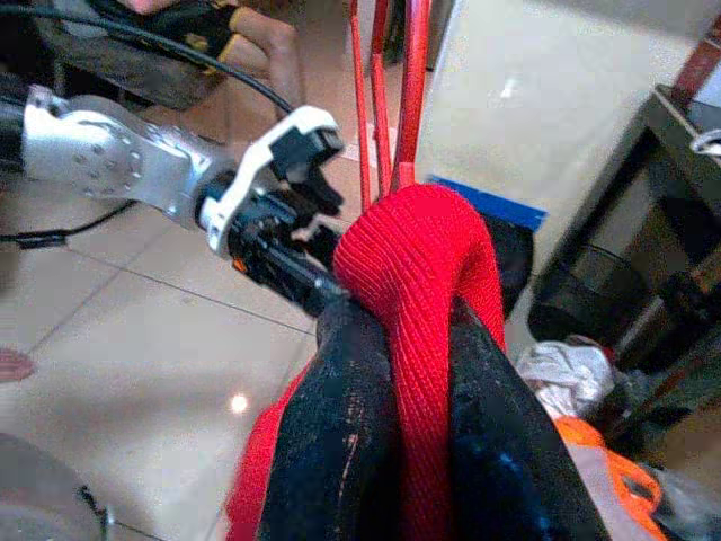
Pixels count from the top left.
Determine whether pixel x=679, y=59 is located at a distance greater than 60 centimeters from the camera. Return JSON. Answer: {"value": true}
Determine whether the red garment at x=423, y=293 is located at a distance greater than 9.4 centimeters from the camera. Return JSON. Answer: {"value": false}
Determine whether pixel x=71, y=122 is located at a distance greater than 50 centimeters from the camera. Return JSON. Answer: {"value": false}
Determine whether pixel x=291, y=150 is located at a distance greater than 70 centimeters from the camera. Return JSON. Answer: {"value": false}
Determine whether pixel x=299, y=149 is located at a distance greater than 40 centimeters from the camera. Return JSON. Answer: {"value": false}
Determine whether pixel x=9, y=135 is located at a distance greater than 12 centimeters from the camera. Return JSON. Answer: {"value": true}
